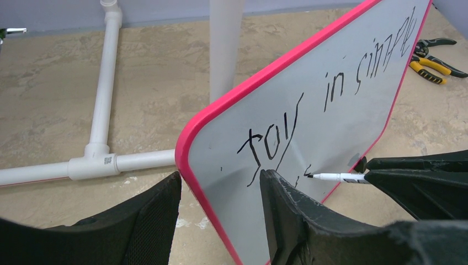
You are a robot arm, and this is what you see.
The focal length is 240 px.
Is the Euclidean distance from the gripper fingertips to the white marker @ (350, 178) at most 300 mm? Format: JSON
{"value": true}

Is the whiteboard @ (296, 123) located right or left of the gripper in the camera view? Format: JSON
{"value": "right"}

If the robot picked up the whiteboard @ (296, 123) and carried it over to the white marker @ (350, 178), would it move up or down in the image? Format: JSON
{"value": "down"}

